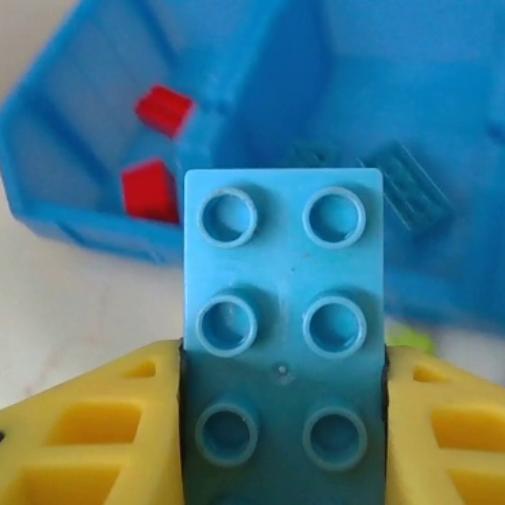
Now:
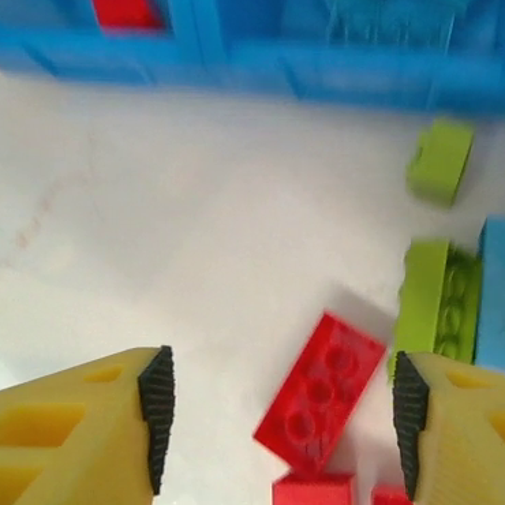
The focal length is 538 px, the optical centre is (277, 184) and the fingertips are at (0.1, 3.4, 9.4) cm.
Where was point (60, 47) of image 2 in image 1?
[89, 225]
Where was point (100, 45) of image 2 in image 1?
[122, 227]
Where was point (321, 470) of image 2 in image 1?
out of view
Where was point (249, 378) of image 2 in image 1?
out of view
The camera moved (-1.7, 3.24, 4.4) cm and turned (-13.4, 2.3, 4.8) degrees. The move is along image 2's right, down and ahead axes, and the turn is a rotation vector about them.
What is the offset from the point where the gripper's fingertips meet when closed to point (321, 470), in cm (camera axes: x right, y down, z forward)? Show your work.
In image 1: out of view, so can't triangulate
Estimated depth ≈ 22.3 cm
Right of the camera ≈ 1.9 cm
Down from the camera ≈ 12.0 cm
Offset = (right, down, depth) − fingertips = (1.9, 12.0, 22.3) − (0.1, 3.4, 9.4) = (1.8, 8.6, 12.9) cm
Between the fingers? no
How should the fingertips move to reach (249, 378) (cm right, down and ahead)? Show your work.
In image 1: out of view, so can't triangulate
Estimated depth ≈ 26.1 cm
Right of the camera = (x − centre x) × depth / focal length = (249 − 277) × 26.1 / 538 = -1.4 cm
Down from the camera = (y − centre y) × depth / focal length = (378 − 184) × 26.1 / 538 = 9.4 cm
Offset = (right, down, depth) − fingertips = (-1.4, 9.4, 26.1) − (0.1, 3.4, 9.4) = (-1.5, 6.0, 16.7) cm
Between the fingers? no
